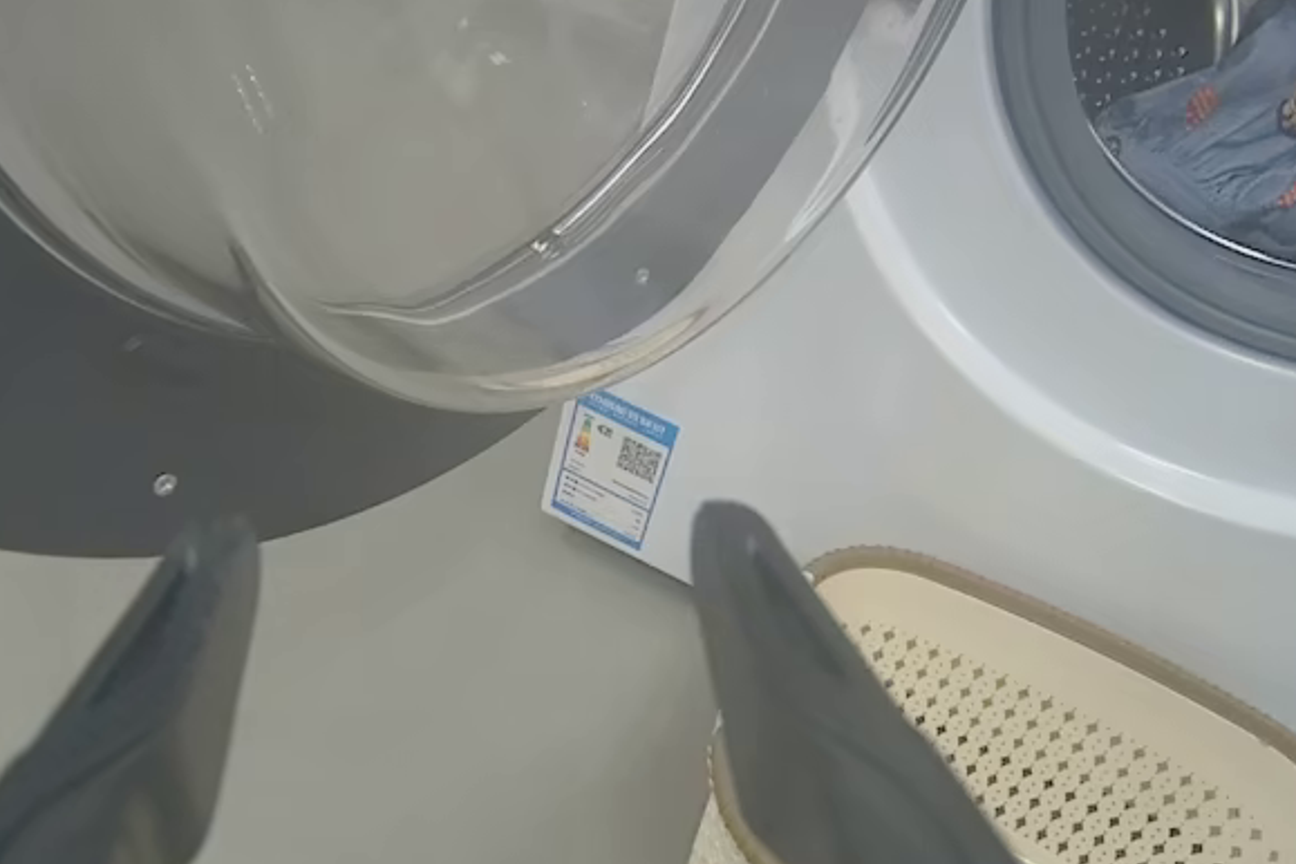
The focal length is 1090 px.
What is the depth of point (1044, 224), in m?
0.484
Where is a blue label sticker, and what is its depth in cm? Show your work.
Position in the image: (614, 466)
Opposite edges: (555, 454), (661, 485)
Size in pixels = sqrt((661 - 555)**2 + (485 - 454)**2) = 110 px
Physical size ~ 6.8 cm
Distance = focal length * physical size / size in pixels = 1090 * 6.8 / 110 = 67.4 cm
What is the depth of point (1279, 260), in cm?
49.7
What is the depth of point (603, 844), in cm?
54.9
